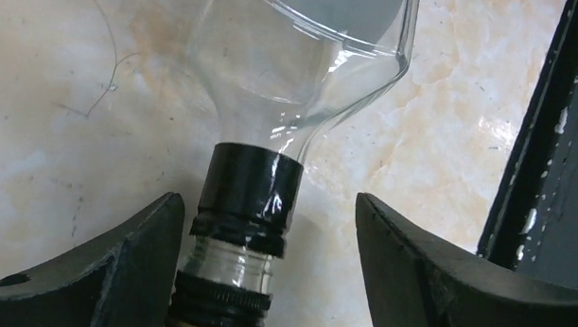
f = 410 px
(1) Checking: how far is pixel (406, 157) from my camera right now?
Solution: 19.5 cm
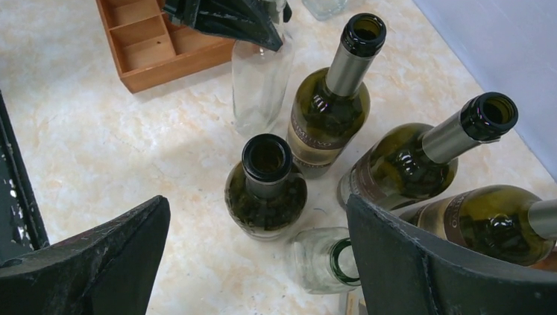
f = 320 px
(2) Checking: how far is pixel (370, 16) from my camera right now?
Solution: 21.7 cm
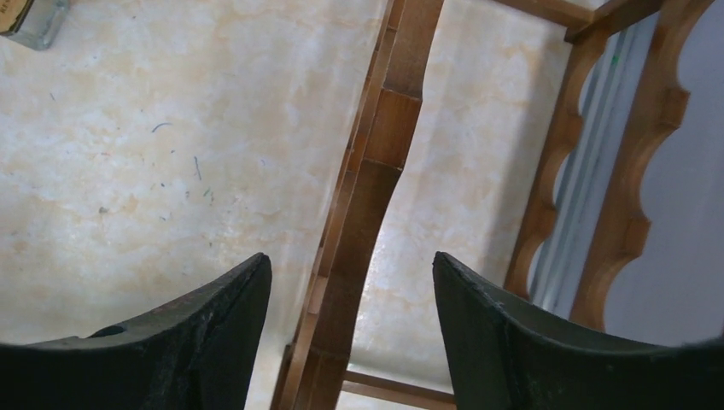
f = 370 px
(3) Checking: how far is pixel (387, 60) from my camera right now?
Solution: 14.3 cm
